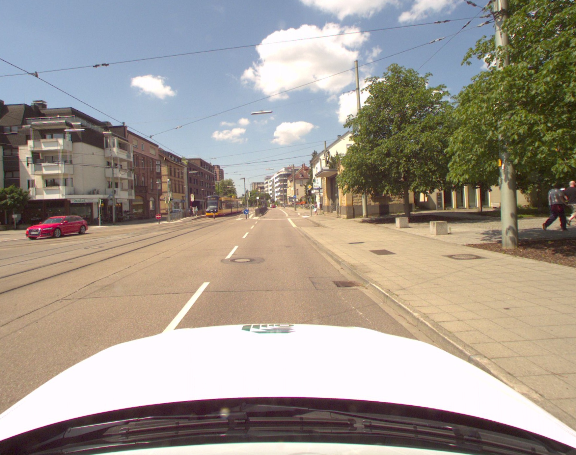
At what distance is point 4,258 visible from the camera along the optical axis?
11.4 metres

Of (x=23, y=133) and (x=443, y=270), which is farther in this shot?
(x=23, y=133)

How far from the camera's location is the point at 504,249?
9.29m

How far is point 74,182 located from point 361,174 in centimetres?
3435

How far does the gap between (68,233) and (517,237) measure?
25.6 meters

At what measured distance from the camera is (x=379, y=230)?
51.8ft

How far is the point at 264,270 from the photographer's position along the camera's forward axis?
770cm

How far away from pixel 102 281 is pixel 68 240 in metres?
15.1

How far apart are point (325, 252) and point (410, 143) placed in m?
10.2

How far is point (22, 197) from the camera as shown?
106 ft

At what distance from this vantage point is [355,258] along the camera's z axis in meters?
8.40

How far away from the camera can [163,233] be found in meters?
20.4

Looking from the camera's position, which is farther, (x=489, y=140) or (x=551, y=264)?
(x=489, y=140)

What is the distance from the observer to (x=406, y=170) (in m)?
17.9

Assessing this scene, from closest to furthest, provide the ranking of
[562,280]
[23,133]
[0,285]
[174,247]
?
[562,280]
[0,285]
[174,247]
[23,133]

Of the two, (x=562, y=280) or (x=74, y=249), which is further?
(x=74, y=249)

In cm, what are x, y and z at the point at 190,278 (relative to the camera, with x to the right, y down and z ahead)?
(-211, 108, 685)

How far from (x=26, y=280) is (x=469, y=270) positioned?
989 centimetres

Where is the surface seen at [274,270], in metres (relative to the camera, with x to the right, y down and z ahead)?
(-0.36, 0.99, 7.75)

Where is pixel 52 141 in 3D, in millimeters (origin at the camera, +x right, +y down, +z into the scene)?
(-27210, -9807, 34119)

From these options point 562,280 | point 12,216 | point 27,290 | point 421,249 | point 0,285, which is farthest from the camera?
point 12,216

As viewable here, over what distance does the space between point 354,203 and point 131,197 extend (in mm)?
35160

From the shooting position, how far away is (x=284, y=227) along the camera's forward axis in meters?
21.7
